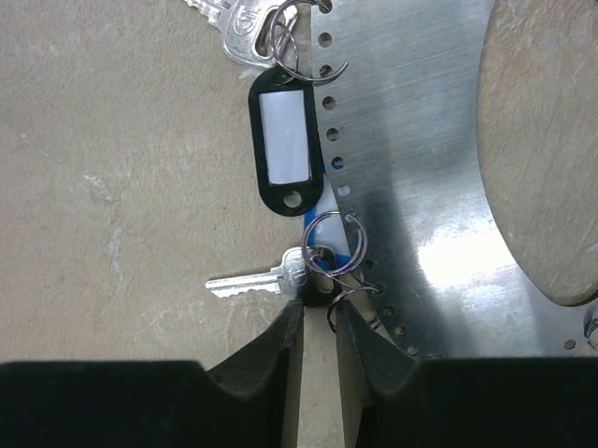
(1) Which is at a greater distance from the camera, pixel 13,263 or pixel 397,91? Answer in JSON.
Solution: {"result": "pixel 13,263"}
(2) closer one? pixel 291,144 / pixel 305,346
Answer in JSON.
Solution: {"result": "pixel 291,144"}
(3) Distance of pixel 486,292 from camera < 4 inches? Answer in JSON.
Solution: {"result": false}
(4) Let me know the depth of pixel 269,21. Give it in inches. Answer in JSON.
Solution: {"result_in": 5}
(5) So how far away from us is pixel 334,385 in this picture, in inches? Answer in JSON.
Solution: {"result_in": 7}
